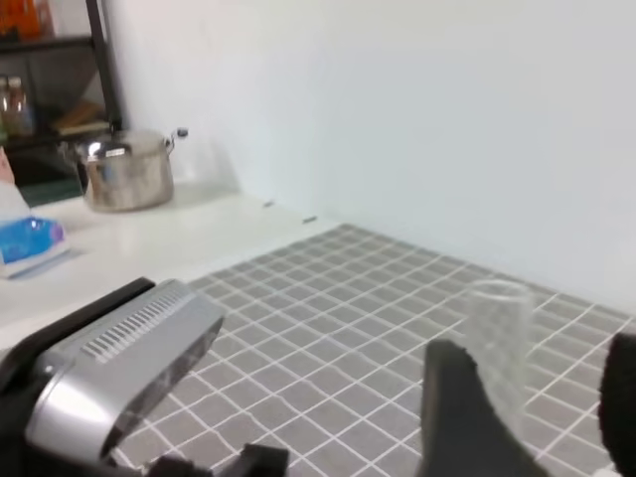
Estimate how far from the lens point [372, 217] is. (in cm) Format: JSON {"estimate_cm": 105}
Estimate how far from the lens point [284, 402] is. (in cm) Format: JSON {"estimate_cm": 61}
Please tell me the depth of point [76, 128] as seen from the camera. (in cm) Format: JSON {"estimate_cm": 186}
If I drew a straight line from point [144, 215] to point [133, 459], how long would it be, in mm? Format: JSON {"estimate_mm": 770}
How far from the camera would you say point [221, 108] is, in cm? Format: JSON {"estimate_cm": 133}
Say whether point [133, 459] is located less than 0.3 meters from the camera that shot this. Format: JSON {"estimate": false}
